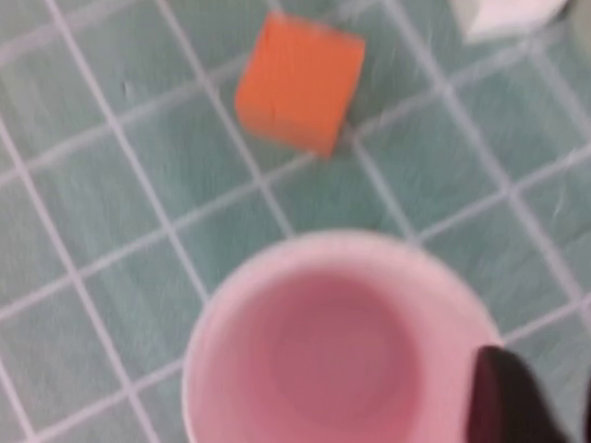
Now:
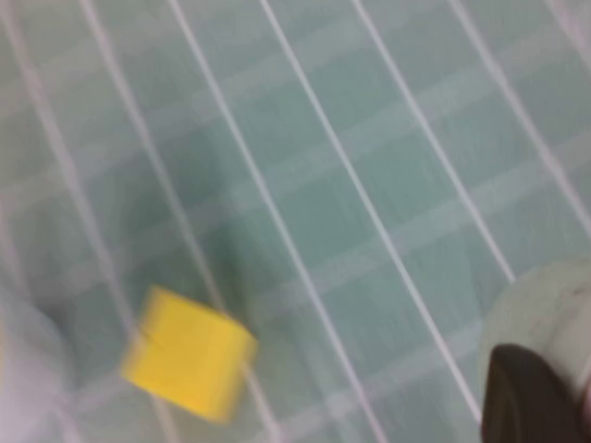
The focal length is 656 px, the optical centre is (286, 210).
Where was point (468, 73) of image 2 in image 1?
out of view
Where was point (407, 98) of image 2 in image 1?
out of view
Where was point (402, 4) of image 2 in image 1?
out of view
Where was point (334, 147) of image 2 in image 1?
out of view
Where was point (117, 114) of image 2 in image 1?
out of view
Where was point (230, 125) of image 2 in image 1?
out of view
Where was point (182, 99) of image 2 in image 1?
out of view
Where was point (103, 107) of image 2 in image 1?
out of view
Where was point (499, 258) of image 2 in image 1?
out of view
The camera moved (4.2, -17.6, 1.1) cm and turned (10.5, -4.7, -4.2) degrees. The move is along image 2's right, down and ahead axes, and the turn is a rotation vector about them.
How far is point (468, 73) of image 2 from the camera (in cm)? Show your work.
Match in image 1: out of view, so can't triangulate
Depth by eye ≈ 32.6 cm
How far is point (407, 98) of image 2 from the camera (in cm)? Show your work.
Match in image 1: out of view, so can't triangulate
Depth by eye ≈ 32.6 cm
